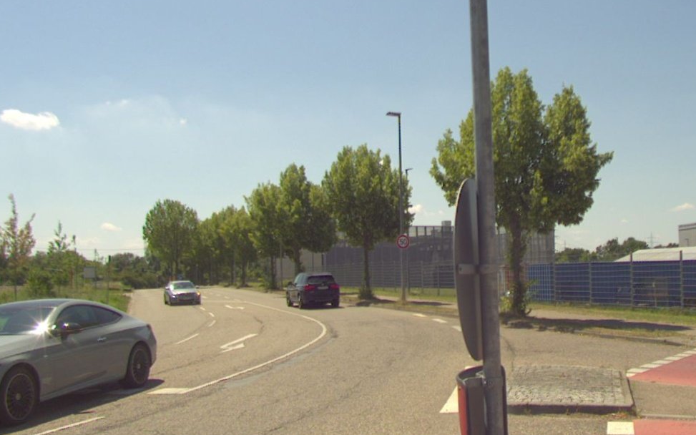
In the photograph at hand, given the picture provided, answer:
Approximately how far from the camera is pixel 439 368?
38.8ft

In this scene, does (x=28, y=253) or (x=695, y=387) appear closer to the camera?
(x=695, y=387)

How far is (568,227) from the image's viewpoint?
70.1 feet

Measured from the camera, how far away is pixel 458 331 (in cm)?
1941

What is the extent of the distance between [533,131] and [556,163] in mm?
1460

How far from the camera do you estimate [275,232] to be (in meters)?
52.5

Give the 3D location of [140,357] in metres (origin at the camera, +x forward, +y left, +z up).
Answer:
(11.44, 3.27, -2.16)

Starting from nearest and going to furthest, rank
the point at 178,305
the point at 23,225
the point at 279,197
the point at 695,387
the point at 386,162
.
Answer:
1. the point at 695,387
2. the point at 23,225
3. the point at 386,162
4. the point at 178,305
5. the point at 279,197

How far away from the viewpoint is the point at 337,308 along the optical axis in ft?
108

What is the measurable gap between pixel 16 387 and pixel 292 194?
42.1m

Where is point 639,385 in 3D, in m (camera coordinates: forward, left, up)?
(8.89, -3.77, -2.11)

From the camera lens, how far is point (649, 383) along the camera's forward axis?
8.94 meters

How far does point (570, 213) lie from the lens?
20573 millimetres

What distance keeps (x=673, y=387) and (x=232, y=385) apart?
647cm

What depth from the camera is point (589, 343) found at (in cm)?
1567

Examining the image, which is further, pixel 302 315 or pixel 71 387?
pixel 302 315

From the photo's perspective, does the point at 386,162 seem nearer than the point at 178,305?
Yes

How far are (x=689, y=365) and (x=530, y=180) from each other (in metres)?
10.6

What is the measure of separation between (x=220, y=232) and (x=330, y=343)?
206 ft

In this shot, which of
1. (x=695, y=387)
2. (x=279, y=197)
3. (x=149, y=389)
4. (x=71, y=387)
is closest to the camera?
(x=695, y=387)

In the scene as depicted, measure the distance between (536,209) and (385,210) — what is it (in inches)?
613

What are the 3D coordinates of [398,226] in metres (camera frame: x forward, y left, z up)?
(34.31, -2.46, -0.42)

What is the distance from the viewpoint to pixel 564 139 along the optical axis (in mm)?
19978
